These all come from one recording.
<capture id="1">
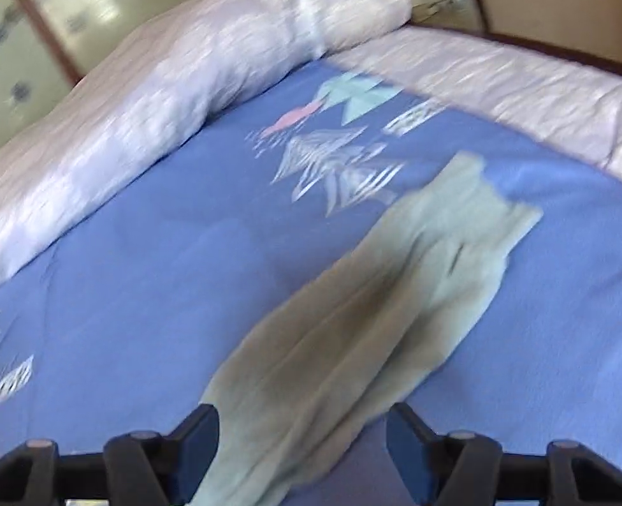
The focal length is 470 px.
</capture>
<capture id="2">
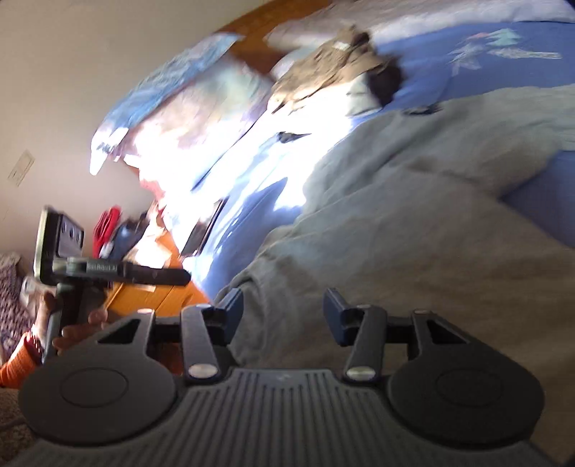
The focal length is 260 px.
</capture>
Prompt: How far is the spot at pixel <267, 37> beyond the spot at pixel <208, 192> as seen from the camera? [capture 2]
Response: 46.2 cm

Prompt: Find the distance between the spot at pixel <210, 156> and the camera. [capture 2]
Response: 91.0 cm

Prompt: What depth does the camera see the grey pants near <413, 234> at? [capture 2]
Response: 20.9 cm

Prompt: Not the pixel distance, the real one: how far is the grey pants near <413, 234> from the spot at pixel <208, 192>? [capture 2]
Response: 67.0 cm

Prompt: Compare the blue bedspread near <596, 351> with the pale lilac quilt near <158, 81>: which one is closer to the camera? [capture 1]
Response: the blue bedspread

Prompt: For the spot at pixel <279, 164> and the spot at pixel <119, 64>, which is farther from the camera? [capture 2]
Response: the spot at pixel <119, 64>

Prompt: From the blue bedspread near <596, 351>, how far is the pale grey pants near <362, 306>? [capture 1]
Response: 13.2 cm

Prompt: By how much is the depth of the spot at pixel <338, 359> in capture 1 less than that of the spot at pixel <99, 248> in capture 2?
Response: 67.8 cm

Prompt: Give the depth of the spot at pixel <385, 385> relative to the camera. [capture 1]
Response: 23.7 cm

